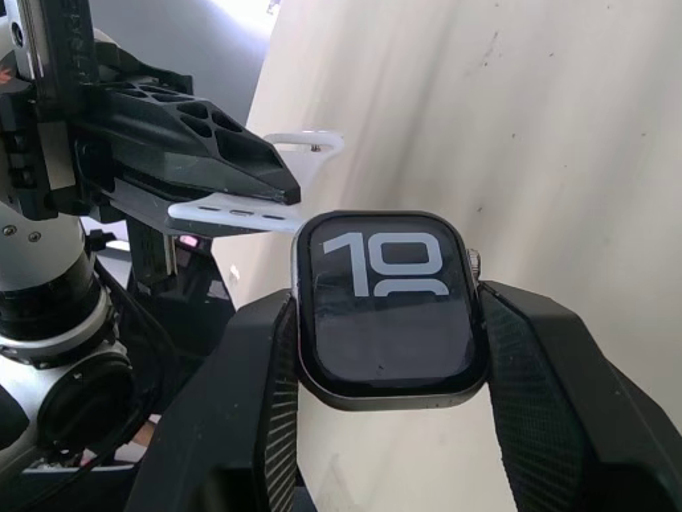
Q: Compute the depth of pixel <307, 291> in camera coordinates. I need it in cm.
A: 10
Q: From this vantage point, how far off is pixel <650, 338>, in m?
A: 0.12
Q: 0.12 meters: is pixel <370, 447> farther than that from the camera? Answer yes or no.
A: yes
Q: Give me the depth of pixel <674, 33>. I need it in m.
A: 0.14
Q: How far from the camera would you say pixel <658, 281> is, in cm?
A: 13
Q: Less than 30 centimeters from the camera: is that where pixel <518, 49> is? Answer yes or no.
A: yes
